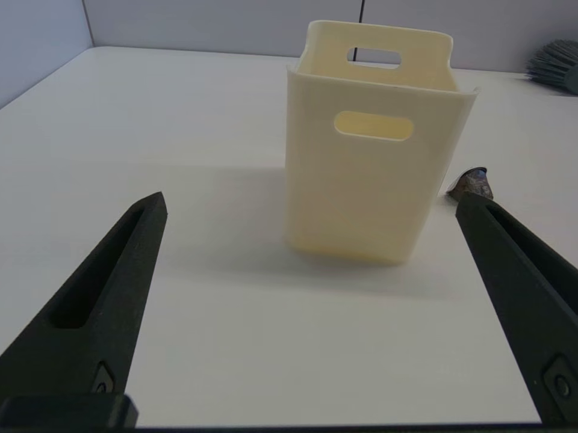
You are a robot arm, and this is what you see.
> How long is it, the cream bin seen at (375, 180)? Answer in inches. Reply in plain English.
The object referred to as the cream bin seen at (375, 180) is roughly 6.4 in long.
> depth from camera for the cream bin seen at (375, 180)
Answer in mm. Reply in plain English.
From where the picture was taken, the cream bin seen at (375, 180) is about 227 mm away.
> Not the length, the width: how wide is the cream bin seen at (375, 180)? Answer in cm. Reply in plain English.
In reality, the cream bin seen at (375, 180) is 9.2 cm wide.
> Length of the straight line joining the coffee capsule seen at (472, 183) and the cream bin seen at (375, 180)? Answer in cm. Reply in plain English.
The cream bin seen at (375, 180) lies at a distance from the coffee capsule seen at (472, 183) of about 12.6 cm.
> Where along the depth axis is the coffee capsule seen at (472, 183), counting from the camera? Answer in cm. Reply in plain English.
The depth of the coffee capsule seen at (472, 183) is 30.9 cm.
